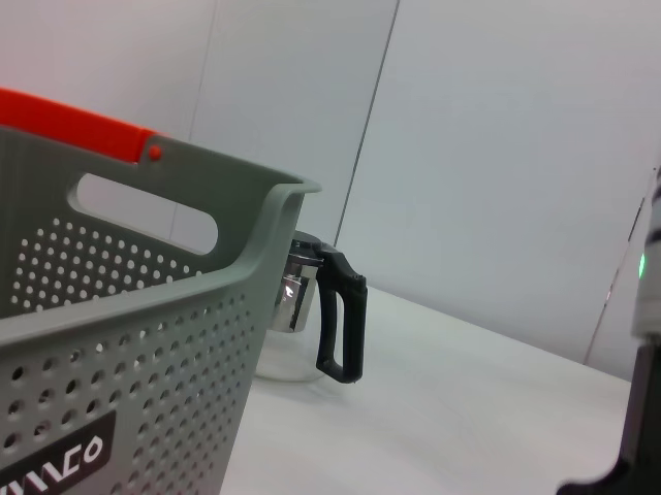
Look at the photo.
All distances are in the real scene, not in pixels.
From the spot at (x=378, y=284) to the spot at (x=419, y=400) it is 0.388 metres.
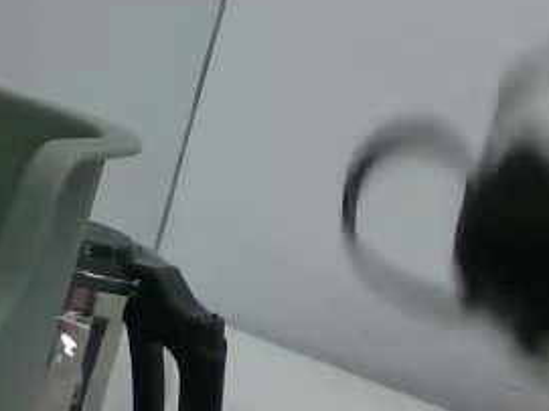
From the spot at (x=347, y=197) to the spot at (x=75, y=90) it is 0.213 metres.
